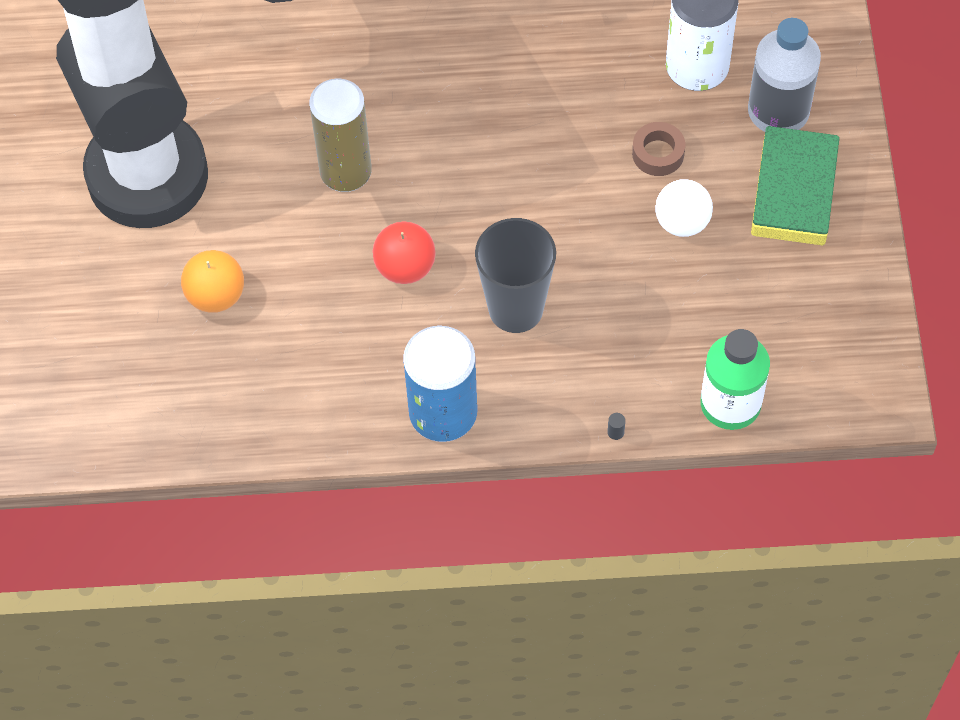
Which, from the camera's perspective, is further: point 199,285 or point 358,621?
point 199,285

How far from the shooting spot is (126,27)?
2.10 metres

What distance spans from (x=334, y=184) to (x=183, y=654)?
20.30 inches

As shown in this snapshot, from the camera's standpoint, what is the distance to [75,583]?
2891mm

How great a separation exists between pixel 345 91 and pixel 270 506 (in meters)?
0.82

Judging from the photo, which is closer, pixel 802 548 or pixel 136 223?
pixel 802 548

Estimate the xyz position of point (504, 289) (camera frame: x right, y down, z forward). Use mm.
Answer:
(23, -66, 2191)

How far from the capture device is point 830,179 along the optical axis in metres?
2.33

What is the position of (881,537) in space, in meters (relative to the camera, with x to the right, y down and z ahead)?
(0.498, 0.220, 2.901)

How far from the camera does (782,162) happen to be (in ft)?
7.68

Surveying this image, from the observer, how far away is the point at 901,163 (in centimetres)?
314.4

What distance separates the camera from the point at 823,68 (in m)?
2.42

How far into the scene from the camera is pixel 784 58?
2.29 m

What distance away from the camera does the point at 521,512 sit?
292.4 cm

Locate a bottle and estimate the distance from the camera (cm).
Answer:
(734, 380), 215.9 cm

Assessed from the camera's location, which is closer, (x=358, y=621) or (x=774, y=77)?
(x=358, y=621)

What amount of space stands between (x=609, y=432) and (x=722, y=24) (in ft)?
1.40

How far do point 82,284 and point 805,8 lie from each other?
31.72 inches
